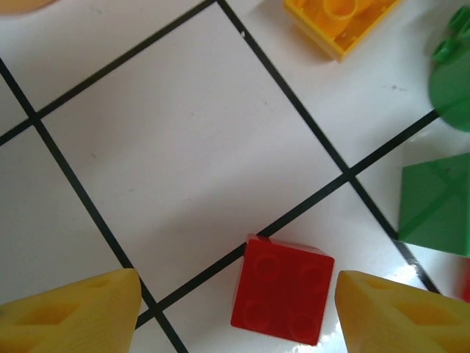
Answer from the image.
[request] Lateral avoidance of the red lego near (286, 277): which direction should the gripper move?
[reply] left
[request] If the goal is to move the gripper toward the green brick near (435, 207), is the correct sideways direction left or right?
[reply] right
[request] Which horizontal direction does the red lego near (286, 277) take toward the green round lego near (449, 82) in this image, right or left?
[reply] right
[request] I need the gripper to get closer to the green brick near (435, 207). In the image, should it go down or up?
[reply] up
[request] Which vertical image direction gets the gripper lined up with the green round lego near (449, 82)?
[reply] up
